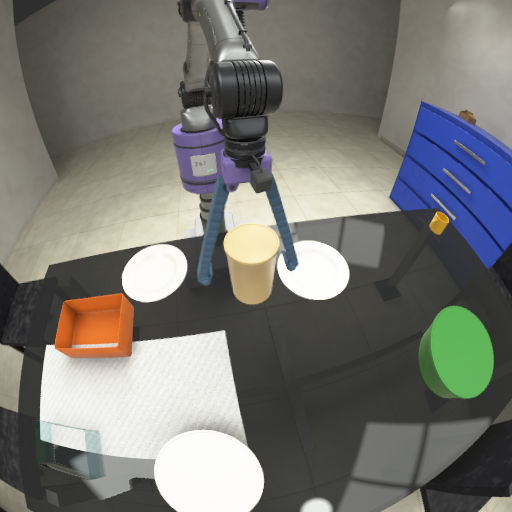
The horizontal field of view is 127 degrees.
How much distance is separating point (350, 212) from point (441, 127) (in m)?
1.304

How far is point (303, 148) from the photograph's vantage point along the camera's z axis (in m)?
3.229

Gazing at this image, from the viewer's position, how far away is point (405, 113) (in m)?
2.936

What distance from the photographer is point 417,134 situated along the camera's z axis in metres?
1.691

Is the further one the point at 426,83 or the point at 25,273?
the point at 426,83

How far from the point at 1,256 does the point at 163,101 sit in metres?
4.410

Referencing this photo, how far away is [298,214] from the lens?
2.160 metres

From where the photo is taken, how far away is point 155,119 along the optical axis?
4357mm

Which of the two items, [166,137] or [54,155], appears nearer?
[166,137]

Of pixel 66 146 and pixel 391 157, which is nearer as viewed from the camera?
pixel 391 157

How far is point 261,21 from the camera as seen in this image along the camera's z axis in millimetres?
3067

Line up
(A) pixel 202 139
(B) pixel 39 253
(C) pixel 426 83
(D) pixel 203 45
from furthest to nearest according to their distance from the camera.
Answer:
(C) pixel 426 83
(B) pixel 39 253
(A) pixel 202 139
(D) pixel 203 45

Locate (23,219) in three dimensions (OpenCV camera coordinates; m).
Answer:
(-3.418, -0.537, 2.124)

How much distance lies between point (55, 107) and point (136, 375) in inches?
252.47

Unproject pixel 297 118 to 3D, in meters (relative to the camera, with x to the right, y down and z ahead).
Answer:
(0.913, -3.025, 4.402)

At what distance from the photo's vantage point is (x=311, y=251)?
0.851 m

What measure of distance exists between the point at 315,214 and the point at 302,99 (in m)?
4.320

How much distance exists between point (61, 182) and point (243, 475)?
15.203 ft

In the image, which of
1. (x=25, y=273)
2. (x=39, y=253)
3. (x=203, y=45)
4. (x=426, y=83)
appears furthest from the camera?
(x=426, y=83)

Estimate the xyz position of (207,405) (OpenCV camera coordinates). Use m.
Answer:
(-0.127, 0.391, 0.507)

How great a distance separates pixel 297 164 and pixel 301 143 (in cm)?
81.6

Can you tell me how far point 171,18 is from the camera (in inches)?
104.05

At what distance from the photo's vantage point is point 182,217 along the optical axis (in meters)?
2.134
